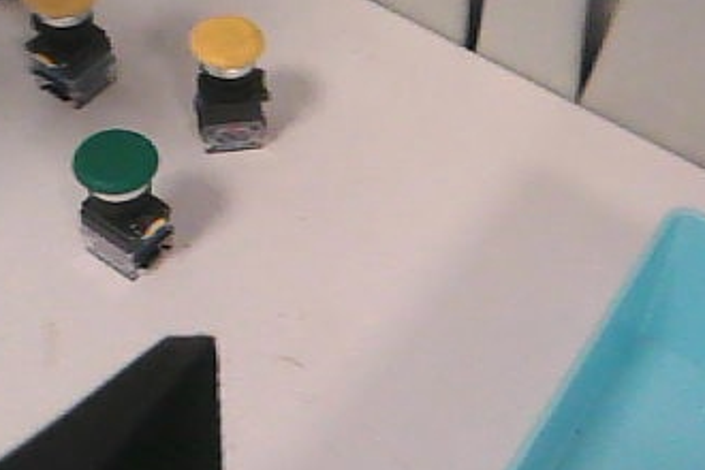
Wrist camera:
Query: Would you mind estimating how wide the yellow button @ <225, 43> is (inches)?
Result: Probably around 1.5 inches.
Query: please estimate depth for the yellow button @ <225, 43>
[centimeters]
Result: I'd estimate 56.2 centimeters.
